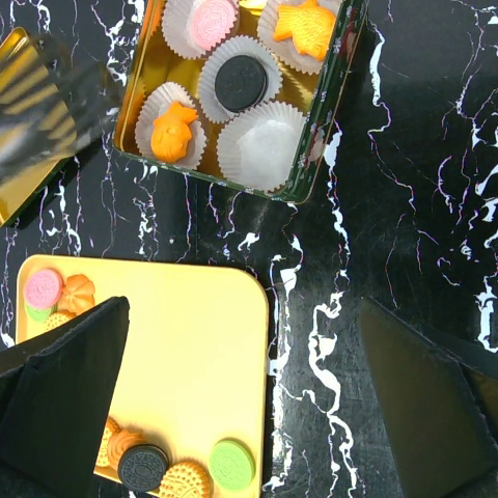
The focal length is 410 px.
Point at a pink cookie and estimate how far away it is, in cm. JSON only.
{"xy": [43, 285], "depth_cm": 44.2}
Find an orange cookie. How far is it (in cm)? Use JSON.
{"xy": [186, 479], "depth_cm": 36.4}
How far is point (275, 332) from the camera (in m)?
0.346
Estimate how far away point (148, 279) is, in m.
0.397
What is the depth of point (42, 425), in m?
0.088
